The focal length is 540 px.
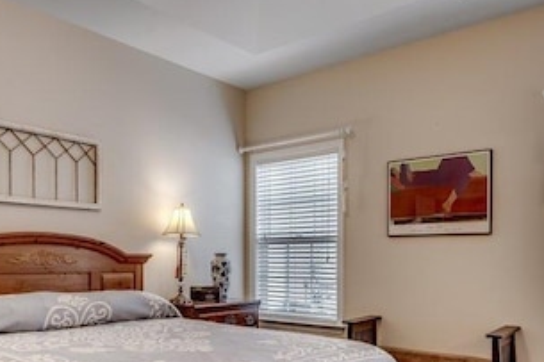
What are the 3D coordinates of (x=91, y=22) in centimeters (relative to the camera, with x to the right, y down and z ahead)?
(-116, -100, 353)

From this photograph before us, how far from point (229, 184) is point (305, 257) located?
3.00ft

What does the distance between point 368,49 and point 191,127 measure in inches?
57.4

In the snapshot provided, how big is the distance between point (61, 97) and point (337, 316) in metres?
2.56

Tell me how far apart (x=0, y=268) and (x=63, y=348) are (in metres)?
1.03

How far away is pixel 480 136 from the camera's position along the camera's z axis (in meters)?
3.68

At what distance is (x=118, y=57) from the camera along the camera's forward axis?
3.88 metres

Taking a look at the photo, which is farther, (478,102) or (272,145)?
(272,145)

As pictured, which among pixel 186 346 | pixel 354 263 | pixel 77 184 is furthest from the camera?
pixel 354 263

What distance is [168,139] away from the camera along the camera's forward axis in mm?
4200

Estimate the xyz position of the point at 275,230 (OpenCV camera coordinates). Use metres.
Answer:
(0.02, 0.44, 4.69)

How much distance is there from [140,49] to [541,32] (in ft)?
8.57

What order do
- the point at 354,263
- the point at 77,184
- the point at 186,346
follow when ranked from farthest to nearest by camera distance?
the point at 354,263 → the point at 77,184 → the point at 186,346

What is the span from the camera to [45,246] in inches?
126

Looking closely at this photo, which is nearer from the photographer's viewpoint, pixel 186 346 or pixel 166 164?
pixel 186 346

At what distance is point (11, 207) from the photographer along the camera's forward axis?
124 inches

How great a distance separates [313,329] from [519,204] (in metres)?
1.81

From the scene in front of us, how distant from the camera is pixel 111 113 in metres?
3.80

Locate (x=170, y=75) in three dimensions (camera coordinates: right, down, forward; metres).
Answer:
(-0.80, -0.80, 4.27)

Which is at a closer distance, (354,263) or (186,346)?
(186,346)

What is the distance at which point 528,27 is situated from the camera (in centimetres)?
358

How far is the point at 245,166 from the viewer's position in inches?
193

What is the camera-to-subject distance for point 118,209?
3769 millimetres
